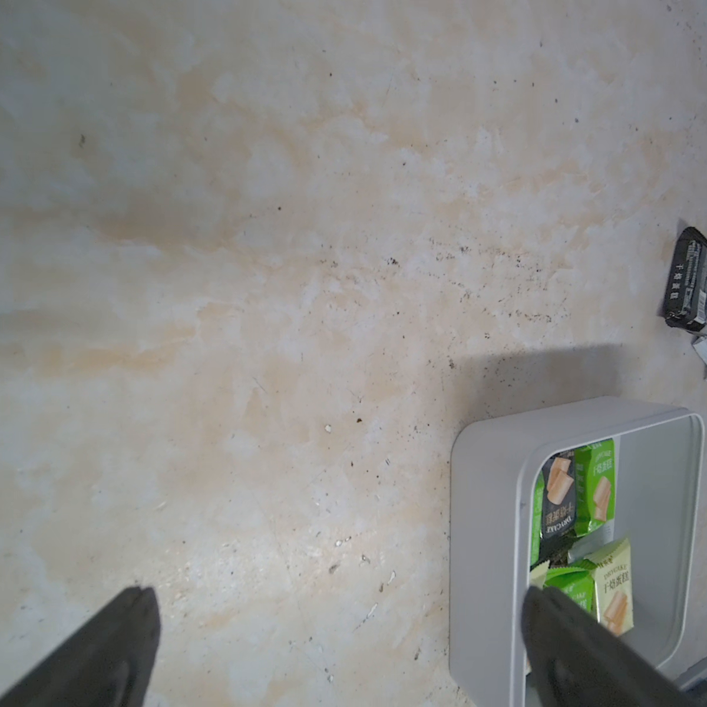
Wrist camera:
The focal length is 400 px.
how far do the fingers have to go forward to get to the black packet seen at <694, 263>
approximately 27.3 centimetres

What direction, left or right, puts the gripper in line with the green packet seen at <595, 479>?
right

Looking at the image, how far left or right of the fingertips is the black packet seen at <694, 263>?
31.8 centimetres right

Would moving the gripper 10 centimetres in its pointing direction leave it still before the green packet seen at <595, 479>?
yep

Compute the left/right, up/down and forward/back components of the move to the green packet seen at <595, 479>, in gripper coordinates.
20.2 centimetres right / 11.5 centimetres down / 16.1 centimetres forward

